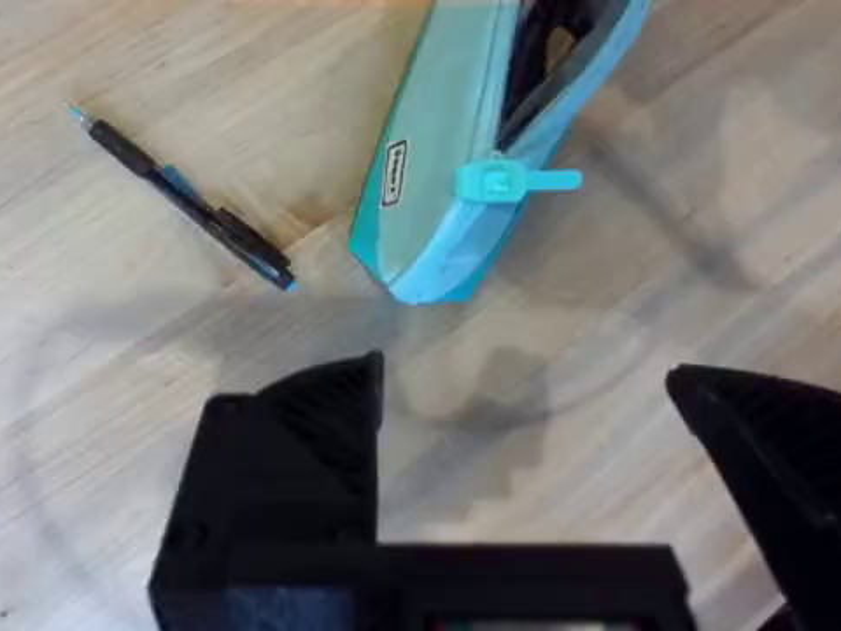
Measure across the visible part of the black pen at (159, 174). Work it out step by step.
Real size ~ 14.6 cm
Endpoints: (73, 105), (293, 281)
Apparent size = sqrt((293 - 73)**2 + (281 - 105)**2) = 282 px
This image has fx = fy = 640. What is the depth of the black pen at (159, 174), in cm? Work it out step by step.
Distance from the camera = focal length * real size / apparent size = 640 * 14.6 / 282 = 33.1 cm
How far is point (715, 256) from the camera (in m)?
0.411
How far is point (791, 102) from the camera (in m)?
0.431
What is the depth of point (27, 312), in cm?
32.2
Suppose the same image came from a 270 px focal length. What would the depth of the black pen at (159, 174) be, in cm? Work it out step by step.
Distance from the camera = focal length * real size / apparent size = 270 * 14.6 / 282 = 14.0 cm
